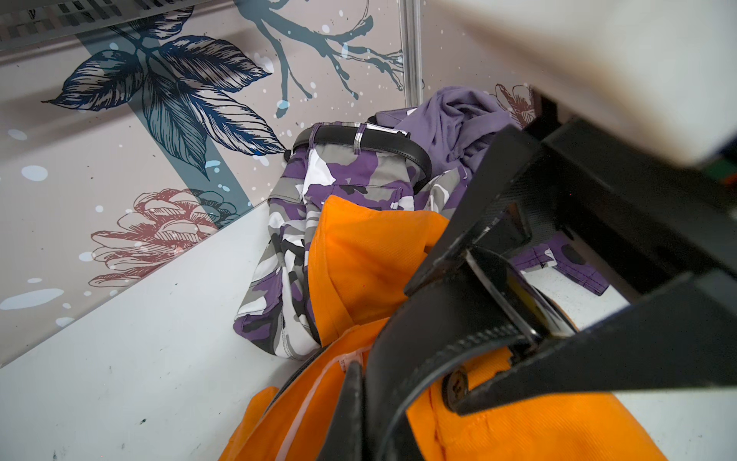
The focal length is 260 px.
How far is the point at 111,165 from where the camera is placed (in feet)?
1.43

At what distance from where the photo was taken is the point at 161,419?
305 millimetres

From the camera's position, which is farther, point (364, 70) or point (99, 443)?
point (364, 70)

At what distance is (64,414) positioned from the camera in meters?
0.33

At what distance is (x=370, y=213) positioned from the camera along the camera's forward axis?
0.38m

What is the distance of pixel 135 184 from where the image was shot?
465 mm

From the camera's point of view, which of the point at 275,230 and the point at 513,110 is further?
the point at 513,110

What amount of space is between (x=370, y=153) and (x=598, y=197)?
0.39 metres

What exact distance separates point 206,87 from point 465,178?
0.50 m

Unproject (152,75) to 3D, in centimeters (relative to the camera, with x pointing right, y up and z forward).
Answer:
(-35.6, 23.3, 43.0)

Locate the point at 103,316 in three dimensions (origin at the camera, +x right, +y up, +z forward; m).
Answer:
(-0.442, -0.143, 0.434)

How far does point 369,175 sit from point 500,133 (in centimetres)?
36.3

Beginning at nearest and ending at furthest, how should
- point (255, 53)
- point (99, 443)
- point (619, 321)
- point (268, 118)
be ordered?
point (619, 321) < point (99, 443) < point (255, 53) < point (268, 118)

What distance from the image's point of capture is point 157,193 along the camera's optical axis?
1.607ft

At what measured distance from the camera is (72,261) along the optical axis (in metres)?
0.44

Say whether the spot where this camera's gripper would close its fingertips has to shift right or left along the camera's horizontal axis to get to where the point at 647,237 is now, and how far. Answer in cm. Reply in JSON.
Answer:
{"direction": "right", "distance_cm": 7.9}

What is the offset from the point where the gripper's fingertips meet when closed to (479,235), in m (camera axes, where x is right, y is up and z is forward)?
(0.046, 0.047, 0.010)

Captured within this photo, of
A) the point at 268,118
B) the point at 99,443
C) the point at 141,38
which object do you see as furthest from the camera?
the point at 268,118

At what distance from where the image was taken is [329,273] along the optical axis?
0.984 ft

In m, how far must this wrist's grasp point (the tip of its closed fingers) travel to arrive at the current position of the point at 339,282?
0.20

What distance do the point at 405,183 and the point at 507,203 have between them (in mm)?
344

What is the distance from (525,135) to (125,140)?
58.5 centimetres

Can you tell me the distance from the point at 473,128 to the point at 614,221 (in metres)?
0.45

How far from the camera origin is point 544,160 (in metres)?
0.09

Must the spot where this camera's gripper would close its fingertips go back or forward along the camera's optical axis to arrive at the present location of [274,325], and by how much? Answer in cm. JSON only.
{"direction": "forward", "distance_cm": 24.1}

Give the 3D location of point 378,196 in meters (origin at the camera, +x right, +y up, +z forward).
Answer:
(0.020, 0.047, 0.439)

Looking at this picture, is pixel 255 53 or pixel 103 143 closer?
pixel 103 143
